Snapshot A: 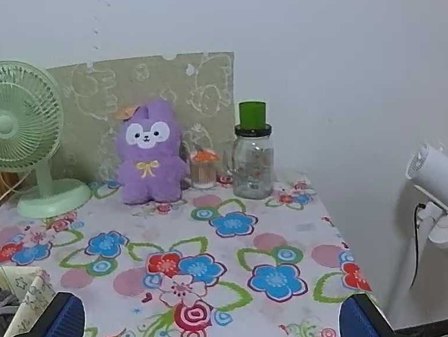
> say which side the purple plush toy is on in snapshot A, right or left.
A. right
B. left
B
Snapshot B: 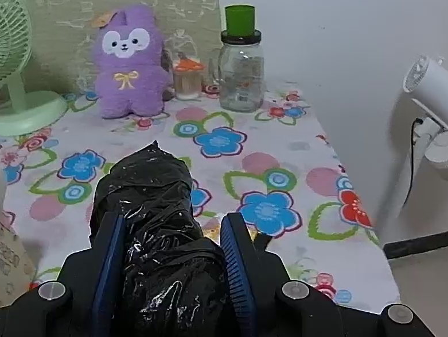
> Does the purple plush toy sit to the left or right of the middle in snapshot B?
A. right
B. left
B
